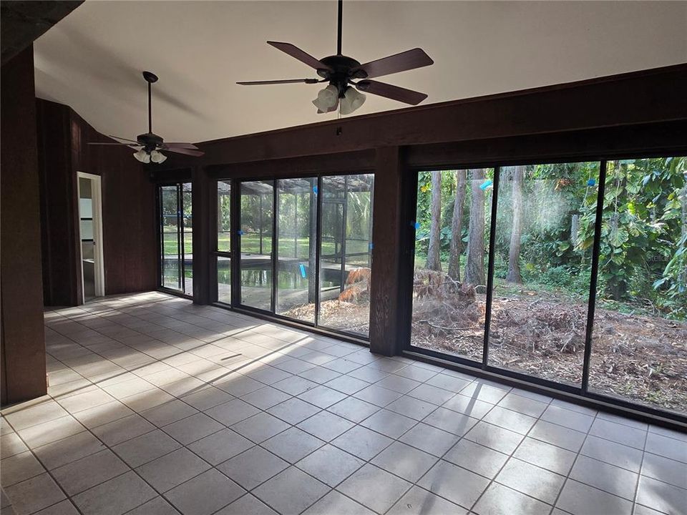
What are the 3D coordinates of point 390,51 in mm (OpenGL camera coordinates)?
(379, 1662, -3143)

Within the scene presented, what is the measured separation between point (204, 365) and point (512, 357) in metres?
3.10

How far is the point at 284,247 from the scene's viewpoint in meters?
5.77

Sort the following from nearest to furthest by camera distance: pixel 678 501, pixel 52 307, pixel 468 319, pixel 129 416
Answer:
pixel 678 501 → pixel 129 416 → pixel 468 319 → pixel 52 307

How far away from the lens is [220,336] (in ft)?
16.4

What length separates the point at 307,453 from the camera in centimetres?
257

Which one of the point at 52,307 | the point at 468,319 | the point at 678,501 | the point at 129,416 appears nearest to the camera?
the point at 678,501

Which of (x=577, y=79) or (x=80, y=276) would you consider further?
(x=80, y=276)

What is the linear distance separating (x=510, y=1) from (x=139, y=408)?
3.92 m

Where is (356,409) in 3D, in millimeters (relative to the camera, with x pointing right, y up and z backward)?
(102, -1237, -3164)

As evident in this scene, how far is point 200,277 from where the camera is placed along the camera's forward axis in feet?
21.8

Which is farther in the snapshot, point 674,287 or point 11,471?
point 674,287

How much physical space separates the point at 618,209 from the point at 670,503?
209cm

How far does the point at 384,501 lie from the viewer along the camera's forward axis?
215 cm

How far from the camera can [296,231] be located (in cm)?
559

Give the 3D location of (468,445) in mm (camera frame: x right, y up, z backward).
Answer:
(870, -1308, -2709)

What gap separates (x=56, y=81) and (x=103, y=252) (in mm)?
3034

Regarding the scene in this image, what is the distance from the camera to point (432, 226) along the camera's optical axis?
169 inches

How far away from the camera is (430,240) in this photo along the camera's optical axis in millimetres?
4297

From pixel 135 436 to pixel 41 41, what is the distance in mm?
4018

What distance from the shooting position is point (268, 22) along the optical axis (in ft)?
9.99

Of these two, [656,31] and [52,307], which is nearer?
[656,31]

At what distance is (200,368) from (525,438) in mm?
3001
